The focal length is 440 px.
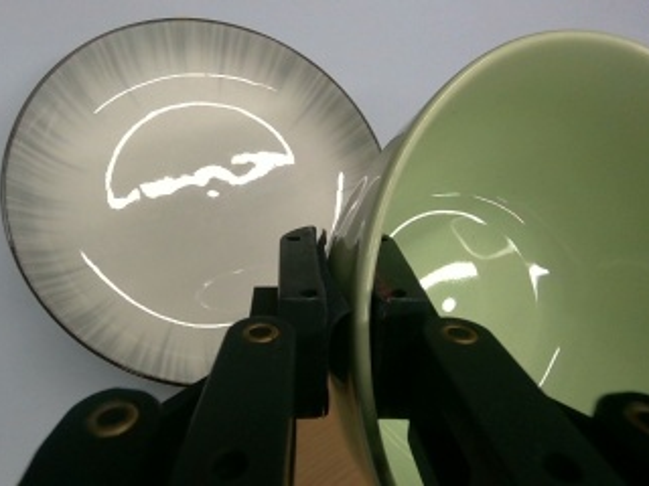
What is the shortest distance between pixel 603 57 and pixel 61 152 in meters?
0.205

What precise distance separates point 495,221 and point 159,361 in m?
0.150

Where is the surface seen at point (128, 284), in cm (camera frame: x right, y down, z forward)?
(-9.1, 1.9, 19.9)

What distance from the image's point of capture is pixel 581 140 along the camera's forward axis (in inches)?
6.06

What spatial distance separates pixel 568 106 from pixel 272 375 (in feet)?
0.411

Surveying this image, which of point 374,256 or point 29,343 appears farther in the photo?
point 29,343

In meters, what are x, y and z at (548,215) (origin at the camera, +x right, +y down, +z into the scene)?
(0.088, -0.011, 0.180)

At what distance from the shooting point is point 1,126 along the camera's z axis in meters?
0.197

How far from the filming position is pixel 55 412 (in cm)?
18.0

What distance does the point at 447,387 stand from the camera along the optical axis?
0.064 m

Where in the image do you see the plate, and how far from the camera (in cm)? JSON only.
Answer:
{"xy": [185, 191], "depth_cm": 22.1}

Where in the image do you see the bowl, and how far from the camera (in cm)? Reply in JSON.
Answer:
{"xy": [548, 244], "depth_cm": 18.3}

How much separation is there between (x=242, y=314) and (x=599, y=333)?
0.153 meters

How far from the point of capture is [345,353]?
0.083m

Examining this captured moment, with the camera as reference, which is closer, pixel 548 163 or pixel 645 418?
pixel 645 418

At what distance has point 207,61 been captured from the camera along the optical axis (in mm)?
233

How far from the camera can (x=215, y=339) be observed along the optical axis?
8.10 inches

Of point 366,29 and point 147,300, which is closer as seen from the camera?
point 147,300

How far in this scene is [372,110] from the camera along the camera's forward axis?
291mm
